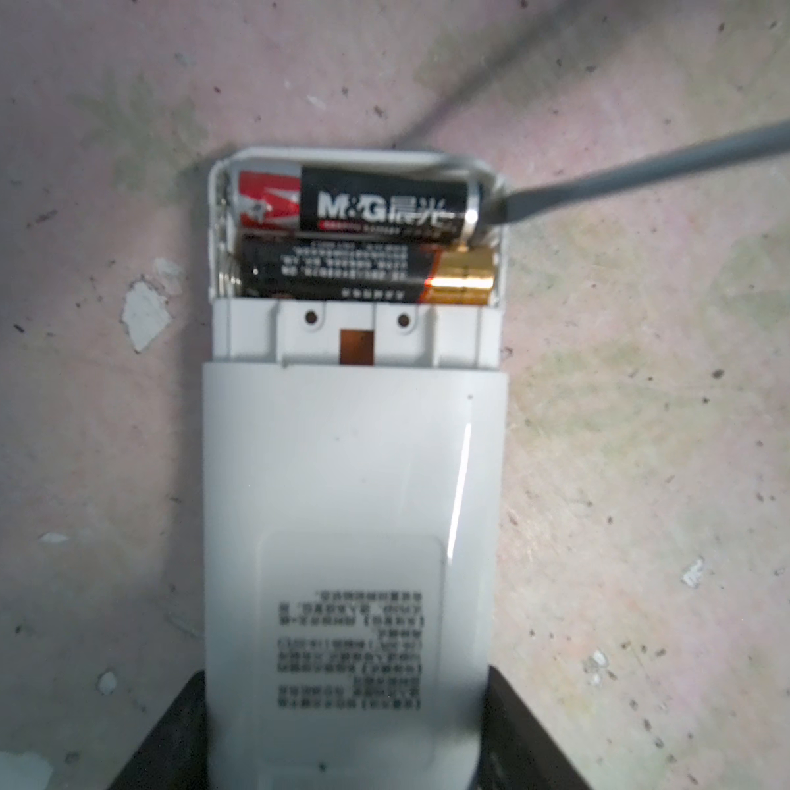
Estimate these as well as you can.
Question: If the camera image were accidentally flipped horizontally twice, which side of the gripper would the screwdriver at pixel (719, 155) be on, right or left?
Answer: right

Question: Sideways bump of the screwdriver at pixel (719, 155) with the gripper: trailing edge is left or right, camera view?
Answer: left

